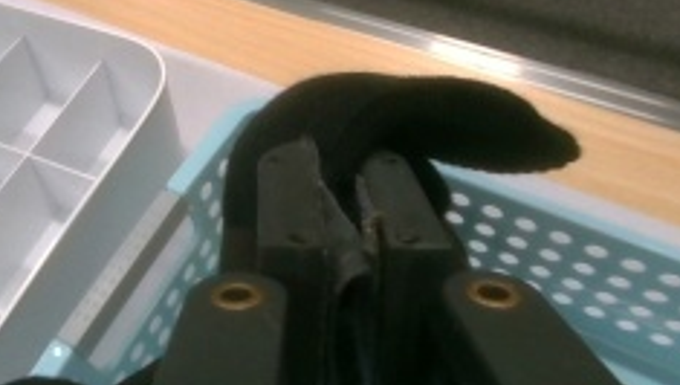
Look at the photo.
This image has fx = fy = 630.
### Between the spot at [172, 4] and the spot at [568, 357], what's closest to the camera? Use a full sentence.
Looking at the spot at [172, 4] and the spot at [568, 357], what sits nearer the lens is the spot at [568, 357].

### what is distance of the spot at [669, 374] to the camera
Use a full sentence.
The distance between the camera and the spot at [669, 374] comes out to 0.322 m.

### the depth at the spot at [102, 102]? Use a full sentence.
The distance between the lens and the spot at [102, 102] is 0.371 m.

### Tell me which of the spot at [18, 169] and the spot at [513, 41] sits nearer to the lens. Use a full sentence.
Looking at the spot at [18, 169] and the spot at [513, 41], the camera sits closer to the spot at [18, 169].

### does the camera sit more than 3.2 m from the spot at [409, 10]
No.

